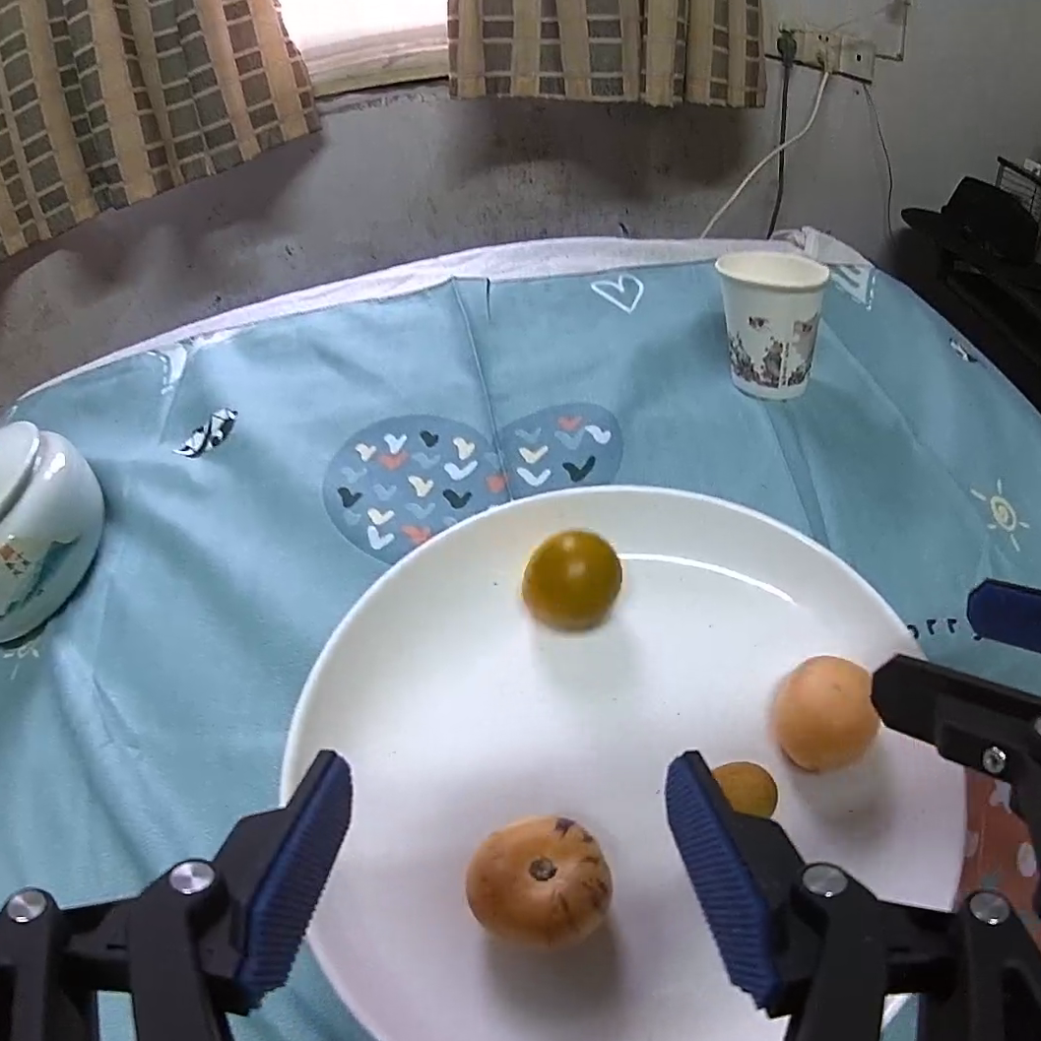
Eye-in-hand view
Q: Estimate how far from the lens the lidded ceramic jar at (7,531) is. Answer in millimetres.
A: The camera is 237 mm from the lidded ceramic jar at (7,531).
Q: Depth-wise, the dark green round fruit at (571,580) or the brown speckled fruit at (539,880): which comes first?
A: The brown speckled fruit is closest.
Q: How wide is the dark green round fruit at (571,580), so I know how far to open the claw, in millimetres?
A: The dark green round fruit at (571,580): about 41 mm.
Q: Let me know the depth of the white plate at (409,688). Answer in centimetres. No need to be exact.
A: I'd estimate 24 cm.
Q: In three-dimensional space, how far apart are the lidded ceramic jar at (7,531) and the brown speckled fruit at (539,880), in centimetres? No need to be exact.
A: Approximately 31 cm.
